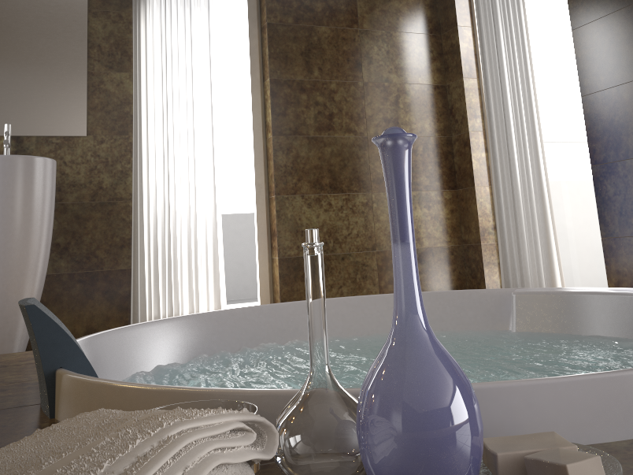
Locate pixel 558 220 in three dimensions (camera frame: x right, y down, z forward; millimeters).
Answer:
(1515, -106, 4294)

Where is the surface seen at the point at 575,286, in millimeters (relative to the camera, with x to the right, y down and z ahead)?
(1590, 290, 4279)

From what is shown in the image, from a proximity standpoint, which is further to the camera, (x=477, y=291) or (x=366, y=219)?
(x=366, y=219)

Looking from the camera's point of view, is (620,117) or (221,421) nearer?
(221,421)

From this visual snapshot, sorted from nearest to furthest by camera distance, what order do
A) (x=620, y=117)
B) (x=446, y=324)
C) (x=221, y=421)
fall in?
(x=221, y=421) → (x=446, y=324) → (x=620, y=117)

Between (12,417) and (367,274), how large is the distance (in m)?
2.99

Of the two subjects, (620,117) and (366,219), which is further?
(366,219)

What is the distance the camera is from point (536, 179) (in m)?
3.70

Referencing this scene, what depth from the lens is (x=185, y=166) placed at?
150 inches

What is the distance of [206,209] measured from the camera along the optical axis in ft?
12.6

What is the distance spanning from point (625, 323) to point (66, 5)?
3.14 meters

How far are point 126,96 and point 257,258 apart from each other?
3.95 feet

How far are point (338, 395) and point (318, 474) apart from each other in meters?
0.09

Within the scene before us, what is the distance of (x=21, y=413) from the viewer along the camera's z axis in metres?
1.43

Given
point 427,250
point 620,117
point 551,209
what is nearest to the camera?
point 620,117

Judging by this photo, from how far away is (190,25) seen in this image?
3.83 metres

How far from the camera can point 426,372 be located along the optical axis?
0.74 metres

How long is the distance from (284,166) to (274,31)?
846 millimetres

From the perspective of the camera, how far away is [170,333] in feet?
7.42

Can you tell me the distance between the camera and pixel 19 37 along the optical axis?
3.51 m

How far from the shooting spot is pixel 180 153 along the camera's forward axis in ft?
12.6

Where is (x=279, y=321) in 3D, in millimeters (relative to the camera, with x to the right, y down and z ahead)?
(-134, 294, 2558)

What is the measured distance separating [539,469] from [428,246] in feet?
12.0
